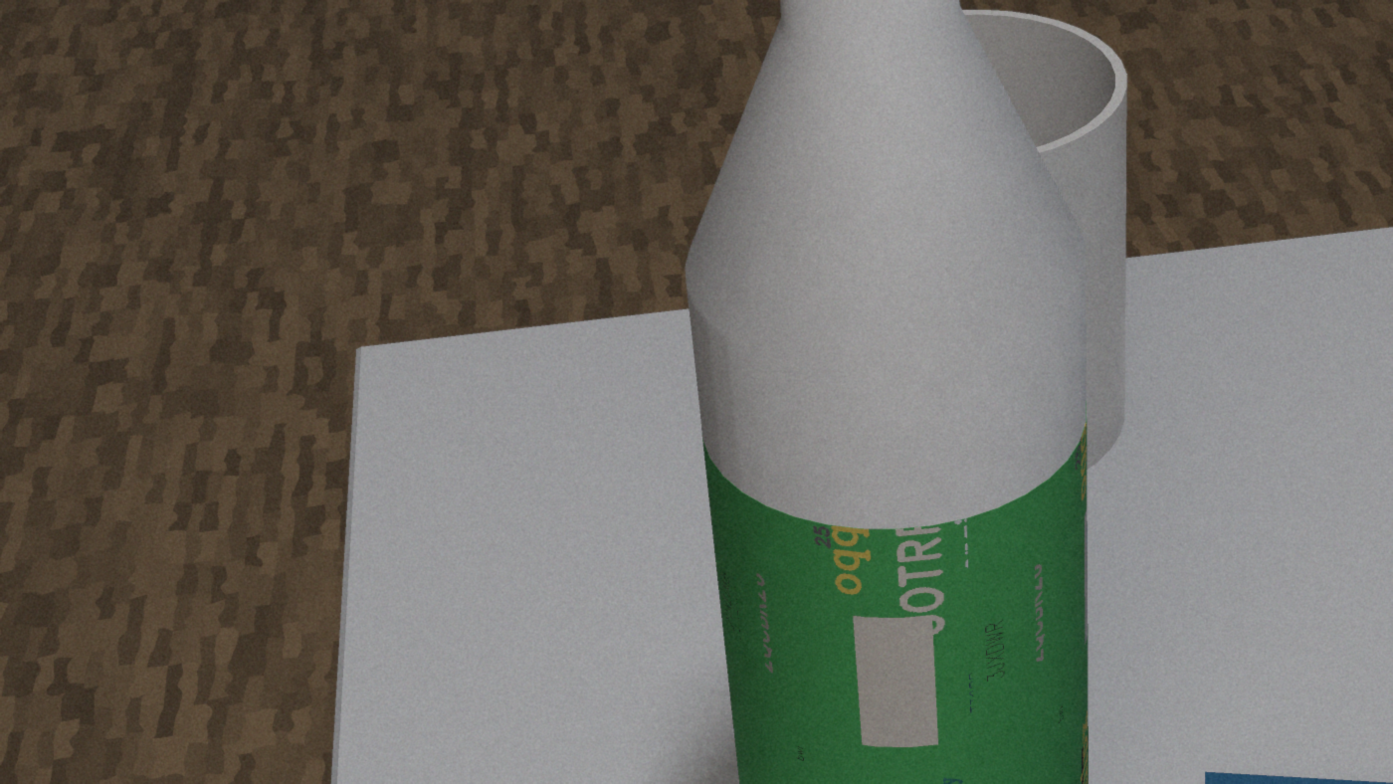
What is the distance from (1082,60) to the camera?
731 mm

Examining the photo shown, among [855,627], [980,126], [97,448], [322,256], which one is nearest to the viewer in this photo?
[980,126]

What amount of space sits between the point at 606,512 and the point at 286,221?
2.070 meters

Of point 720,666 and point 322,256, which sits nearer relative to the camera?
point 720,666

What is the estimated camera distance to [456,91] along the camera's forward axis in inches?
117.16

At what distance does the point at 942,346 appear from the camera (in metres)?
0.464

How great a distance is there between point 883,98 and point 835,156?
13 millimetres

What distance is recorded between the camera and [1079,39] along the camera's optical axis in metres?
0.728

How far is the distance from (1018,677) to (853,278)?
0.099 meters

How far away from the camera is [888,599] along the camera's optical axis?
494 mm

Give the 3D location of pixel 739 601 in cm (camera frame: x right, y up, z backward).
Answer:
(0.9, -4.2, -51.9)

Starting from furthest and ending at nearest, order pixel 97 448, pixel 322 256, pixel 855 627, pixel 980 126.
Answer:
pixel 322 256 → pixel 97 448 → pixel 855 627 → pixel 980 126

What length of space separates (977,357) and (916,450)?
21mm

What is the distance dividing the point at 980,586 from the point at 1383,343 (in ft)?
1.077

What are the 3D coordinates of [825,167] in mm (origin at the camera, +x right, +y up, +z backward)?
(23, 40, -460)

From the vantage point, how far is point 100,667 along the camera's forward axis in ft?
7.142

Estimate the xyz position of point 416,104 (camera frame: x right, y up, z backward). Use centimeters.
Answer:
(-31.8, 32.6, -295.6)

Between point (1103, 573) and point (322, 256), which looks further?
point (322, 256)

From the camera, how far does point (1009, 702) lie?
1.691 ft

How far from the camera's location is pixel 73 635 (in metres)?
2.215

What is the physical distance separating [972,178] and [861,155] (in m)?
0.021

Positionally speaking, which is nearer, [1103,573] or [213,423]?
[1103,573]

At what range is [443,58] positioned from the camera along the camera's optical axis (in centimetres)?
304.7
